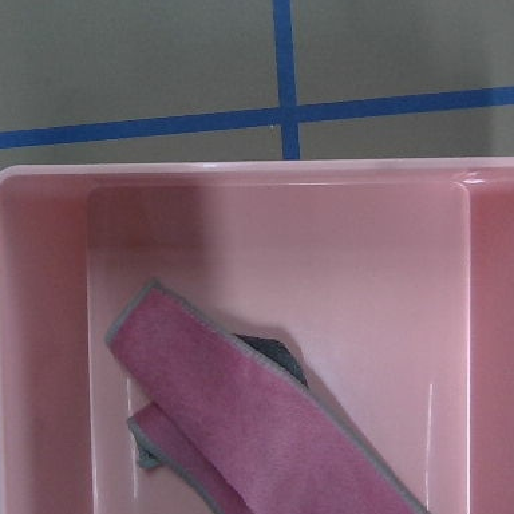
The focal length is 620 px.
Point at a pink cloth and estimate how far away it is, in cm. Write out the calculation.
Pixel: (295, 463)
Edge pixels: (222, 478), (306, 388)
Size in the image = sqrt((306 - 222)^2 + (478 - 388)^2) = 123 px
Physical size ≈ 6.8 cm
Distance = focal length * physical size / size in the image = 620 * 6.8 / 123 = 34.3 cm
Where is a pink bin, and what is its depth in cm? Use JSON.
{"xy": [410, 276], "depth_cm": 34.9}
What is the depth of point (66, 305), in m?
0.341
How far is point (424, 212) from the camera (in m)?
0.346
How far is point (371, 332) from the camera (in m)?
0.353
